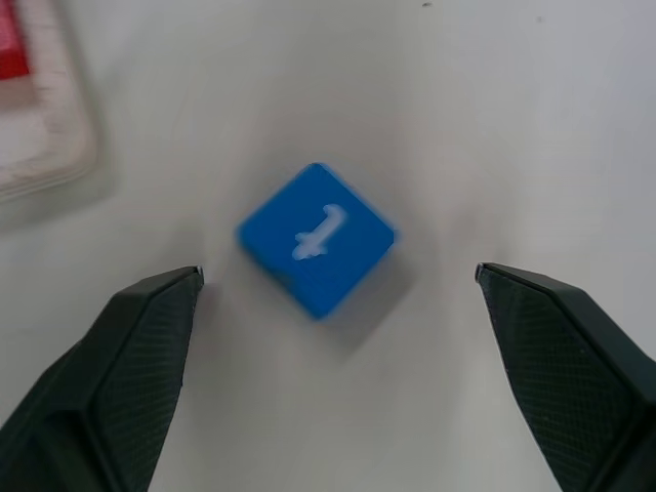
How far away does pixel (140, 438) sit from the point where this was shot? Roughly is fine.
Maybe 7 cm.
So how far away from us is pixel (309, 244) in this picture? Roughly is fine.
Roughly 10 cm.
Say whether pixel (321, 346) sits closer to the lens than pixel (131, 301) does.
No
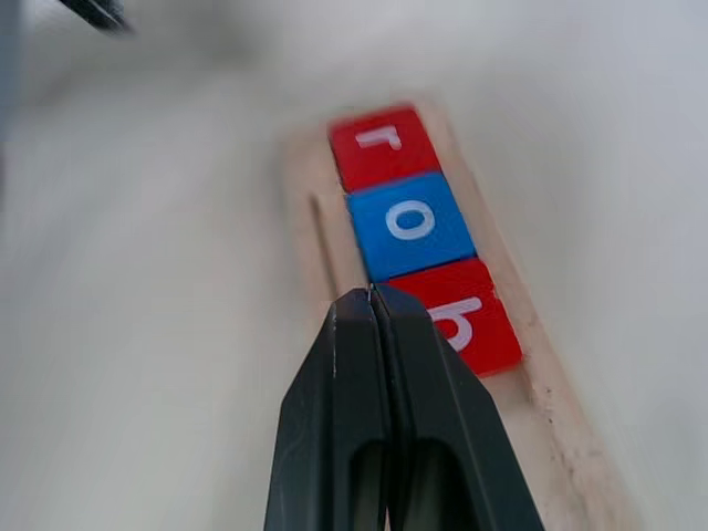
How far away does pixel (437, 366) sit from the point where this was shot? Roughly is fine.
Maybe 7 cm.
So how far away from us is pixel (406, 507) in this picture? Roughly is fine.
Roughly 6 cm.
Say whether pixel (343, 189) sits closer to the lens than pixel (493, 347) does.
No
